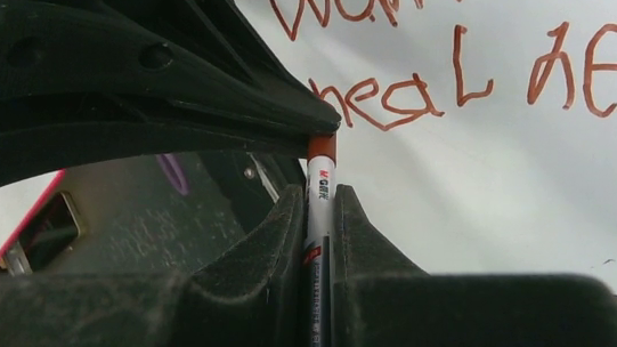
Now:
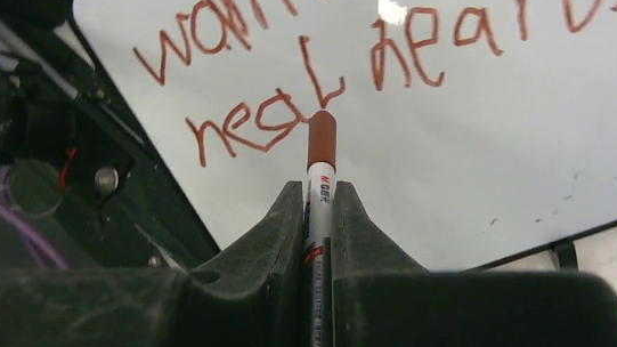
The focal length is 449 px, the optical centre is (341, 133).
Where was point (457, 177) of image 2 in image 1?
[586, 211]
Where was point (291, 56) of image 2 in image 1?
[440, 44]
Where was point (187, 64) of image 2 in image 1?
[323, 25]
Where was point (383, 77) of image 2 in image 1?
[540, 91]
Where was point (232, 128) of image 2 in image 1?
[355, 99]
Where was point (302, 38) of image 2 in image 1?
[459, 27]
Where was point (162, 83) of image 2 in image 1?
[292, 38]
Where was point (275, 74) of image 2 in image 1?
[416, 59]
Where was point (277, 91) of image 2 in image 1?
[413, 76]
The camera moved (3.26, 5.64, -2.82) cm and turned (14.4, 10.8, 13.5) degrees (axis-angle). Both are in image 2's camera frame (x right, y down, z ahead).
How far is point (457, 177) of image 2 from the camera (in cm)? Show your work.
Match in image 1: (586, 211)
Lens distortion: small
With the camera's turn undone = (586, 211) rotated by (-14.4, -10.8, -13.5) degrees = (520, 272)
Shift in y = 272 - 177 = 95 px
Pixels from centre = 272 - 133 = 139 px
Depth = (focal length · move down - pixels from centre · move ahead) / shift = (449 · 5.64 - 139 · (-2.82)) / 95 = (2532.36 - (-391.98)) / 95 = 2924.34 / 95 = 30.8 cm
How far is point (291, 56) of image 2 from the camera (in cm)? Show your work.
Match in image 1: (440, 44)
Lens distortion: small
With the camera's turn undone = (440, 44) rotated by (-14.4, -10.8, -13.5) degrees = (344, 148)
Shift in y = 148 - 56 = 92 px
Pixels from centre = 148 - 133 = 15 px
Depth = (focal length · move down - pixels from centre · move ahead) / shift = (449 · 5.64 - 15 · (-2.82)) / 92 = (2532.36 - (-42.3)) / 92 = 2574.66 / 92 = 28.0 cm
